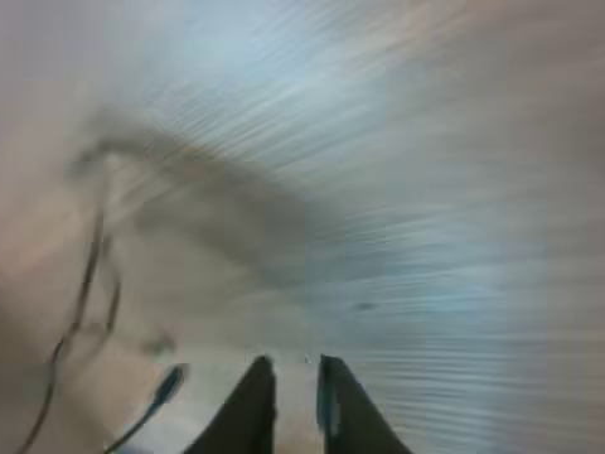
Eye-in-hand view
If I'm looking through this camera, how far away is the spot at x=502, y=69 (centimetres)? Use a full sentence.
In this image, the depth of the spot at x=502, y=69 is roughly 11.5 centimetres.
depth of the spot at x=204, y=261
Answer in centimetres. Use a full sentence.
The spot at x=204, y=261 has a depth from the camera of 25.0 centimetres.
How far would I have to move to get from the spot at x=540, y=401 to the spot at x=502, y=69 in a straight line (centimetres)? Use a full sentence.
The distance separating the spot at x=540, y=401 and the spot at x=502, y=69 is roughly 14.6 centimetres.
